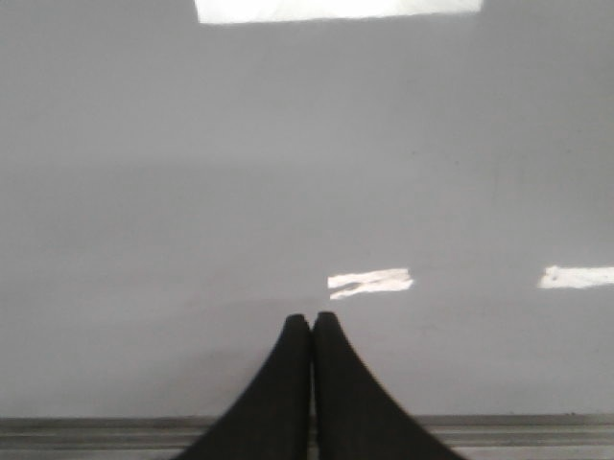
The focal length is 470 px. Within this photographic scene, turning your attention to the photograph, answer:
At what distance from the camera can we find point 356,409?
0.07m

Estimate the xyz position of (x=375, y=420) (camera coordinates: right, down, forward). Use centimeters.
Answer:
(1.0, 3.0, 7.1)

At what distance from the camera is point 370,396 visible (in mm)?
79

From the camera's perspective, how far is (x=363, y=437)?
6.7 cm

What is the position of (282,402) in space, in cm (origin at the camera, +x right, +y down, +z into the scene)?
(-0.5, 2.9, 7.6)

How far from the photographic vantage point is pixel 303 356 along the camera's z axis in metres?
0.10

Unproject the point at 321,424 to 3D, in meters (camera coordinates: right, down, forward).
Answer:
(0.002, 0.030, 0.069)

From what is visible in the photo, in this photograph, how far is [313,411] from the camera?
90 mm

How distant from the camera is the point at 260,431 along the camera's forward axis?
68mm

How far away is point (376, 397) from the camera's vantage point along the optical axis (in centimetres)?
7.9

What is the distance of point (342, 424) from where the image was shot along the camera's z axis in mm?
73

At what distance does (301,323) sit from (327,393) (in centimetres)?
2.8

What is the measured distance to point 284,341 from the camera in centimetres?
9.6
